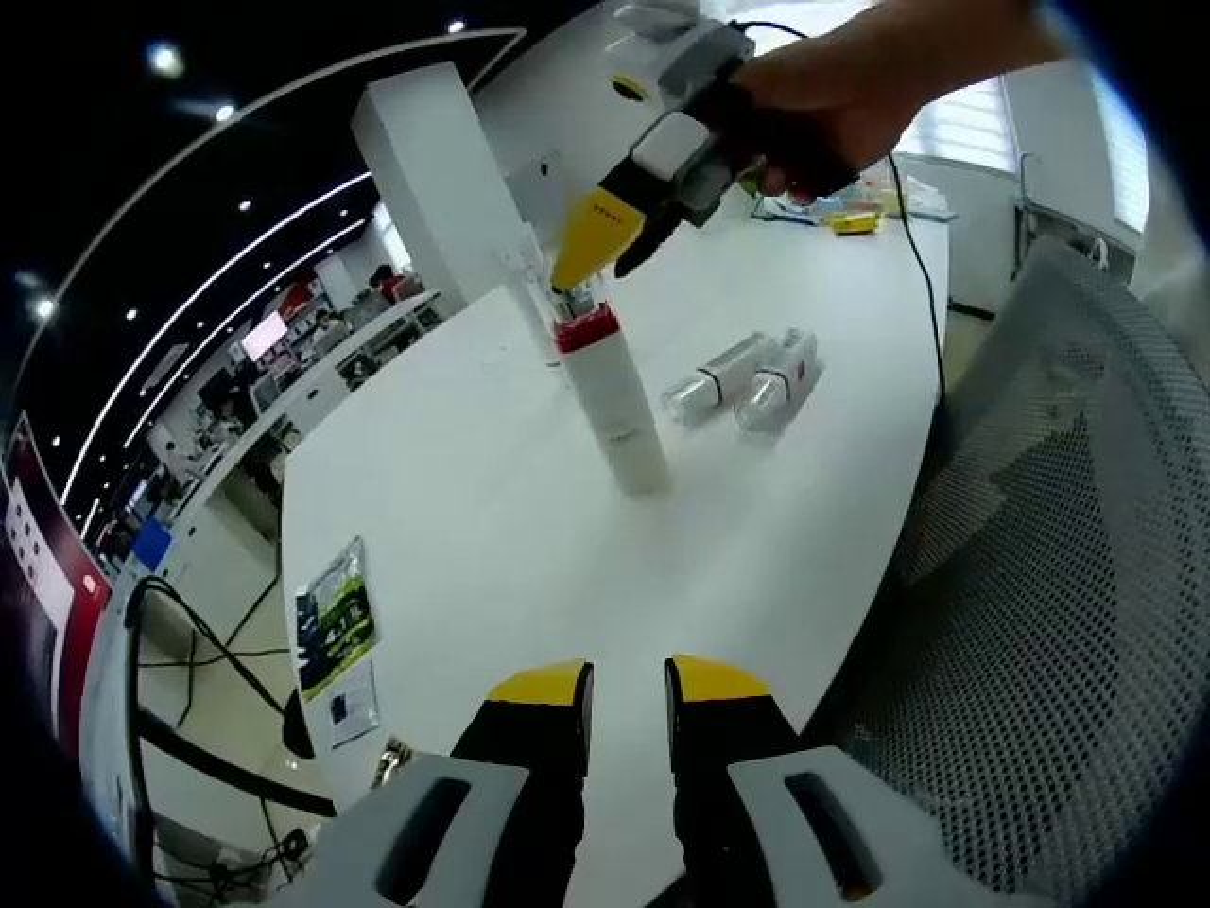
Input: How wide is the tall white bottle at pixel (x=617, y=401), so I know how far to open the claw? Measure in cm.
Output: 3.7cm.
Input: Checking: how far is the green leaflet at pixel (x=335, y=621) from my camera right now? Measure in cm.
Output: 28.3cm.
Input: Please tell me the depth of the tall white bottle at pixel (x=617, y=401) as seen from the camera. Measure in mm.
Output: 234mm.
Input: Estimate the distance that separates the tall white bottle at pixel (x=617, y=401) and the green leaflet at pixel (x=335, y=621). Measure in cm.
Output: 32.1cm.
